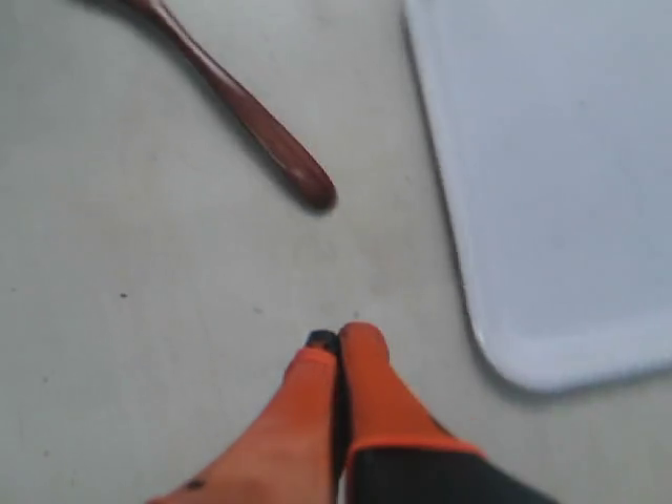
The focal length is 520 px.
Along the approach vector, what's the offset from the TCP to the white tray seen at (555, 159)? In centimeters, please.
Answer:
13.4 cm
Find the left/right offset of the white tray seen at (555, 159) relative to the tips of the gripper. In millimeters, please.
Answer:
right by 102 mm
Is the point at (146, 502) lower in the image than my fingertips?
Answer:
yes
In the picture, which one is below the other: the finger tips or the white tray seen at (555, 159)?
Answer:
the finger tips
